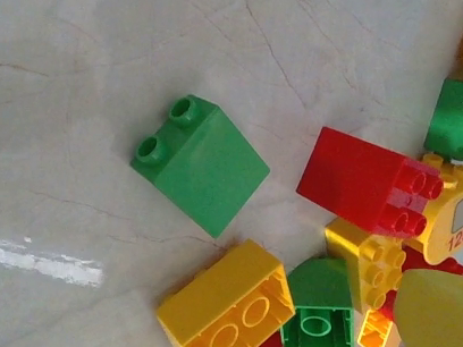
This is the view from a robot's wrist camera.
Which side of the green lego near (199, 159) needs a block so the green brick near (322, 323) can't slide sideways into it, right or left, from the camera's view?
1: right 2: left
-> 1
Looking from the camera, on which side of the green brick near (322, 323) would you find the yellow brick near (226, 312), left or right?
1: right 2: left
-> 2
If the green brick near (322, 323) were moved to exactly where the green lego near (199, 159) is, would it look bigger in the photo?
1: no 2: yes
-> 2
